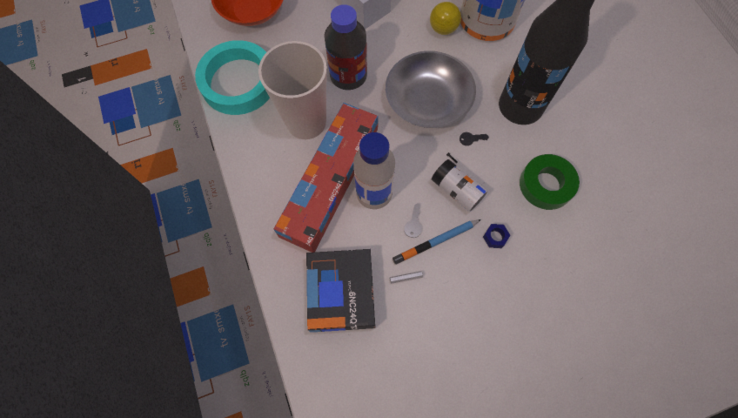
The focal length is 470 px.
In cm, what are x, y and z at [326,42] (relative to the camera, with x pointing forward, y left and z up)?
(57.3, 5.1, 20.2)

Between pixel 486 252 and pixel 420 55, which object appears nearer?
pixel 486 252

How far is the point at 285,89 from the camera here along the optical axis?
58.8 cm

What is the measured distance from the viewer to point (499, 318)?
0.534 metres

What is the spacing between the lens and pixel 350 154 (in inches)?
22.39

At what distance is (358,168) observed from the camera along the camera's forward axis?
0.500m

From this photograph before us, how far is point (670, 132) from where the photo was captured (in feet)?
2.014

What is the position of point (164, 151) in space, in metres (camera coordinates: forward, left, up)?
(1.380, 0.594, 0.166)

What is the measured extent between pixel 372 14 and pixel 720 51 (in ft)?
1.594

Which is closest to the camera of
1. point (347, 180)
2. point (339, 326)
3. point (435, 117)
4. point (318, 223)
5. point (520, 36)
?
point (339, 326)

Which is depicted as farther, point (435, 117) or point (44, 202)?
point (44, 202)

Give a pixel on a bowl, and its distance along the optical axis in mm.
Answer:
[430,89], 636 mm

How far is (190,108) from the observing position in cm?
143.0

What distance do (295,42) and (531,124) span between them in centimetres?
31.7

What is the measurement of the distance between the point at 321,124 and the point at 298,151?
4.6 cm

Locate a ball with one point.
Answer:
(445, 17)

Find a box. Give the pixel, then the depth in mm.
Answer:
(339, 291), 519 mm

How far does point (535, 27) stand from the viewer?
1.623ft

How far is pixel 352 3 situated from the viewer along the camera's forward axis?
65.4cm

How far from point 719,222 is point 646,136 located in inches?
5.27
